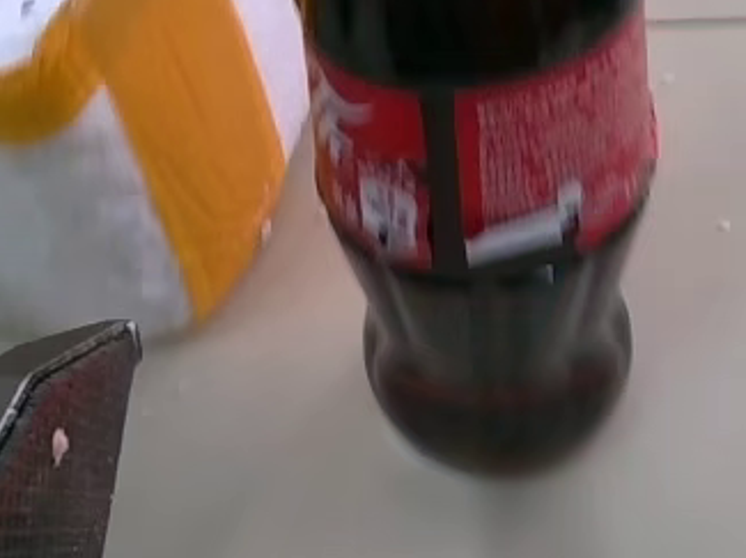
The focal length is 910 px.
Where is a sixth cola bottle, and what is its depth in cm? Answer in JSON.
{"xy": [517, 168], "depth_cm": 12.2}
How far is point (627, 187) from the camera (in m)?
0.132
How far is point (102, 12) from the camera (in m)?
0.162
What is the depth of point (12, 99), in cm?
15.3
